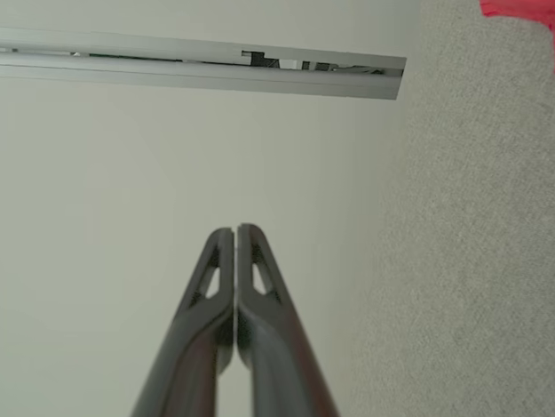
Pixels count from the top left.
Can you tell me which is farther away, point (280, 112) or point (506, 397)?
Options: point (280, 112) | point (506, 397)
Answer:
point (280, 112)
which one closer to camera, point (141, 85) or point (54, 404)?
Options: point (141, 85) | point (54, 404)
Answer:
point (141, 85)
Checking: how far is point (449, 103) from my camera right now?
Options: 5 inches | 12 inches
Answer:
12 inches
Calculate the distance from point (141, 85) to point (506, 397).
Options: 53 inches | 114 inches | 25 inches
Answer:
25 inches
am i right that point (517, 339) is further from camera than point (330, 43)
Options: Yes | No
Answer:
No
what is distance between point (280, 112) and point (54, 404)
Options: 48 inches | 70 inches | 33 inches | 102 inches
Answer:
33 inches
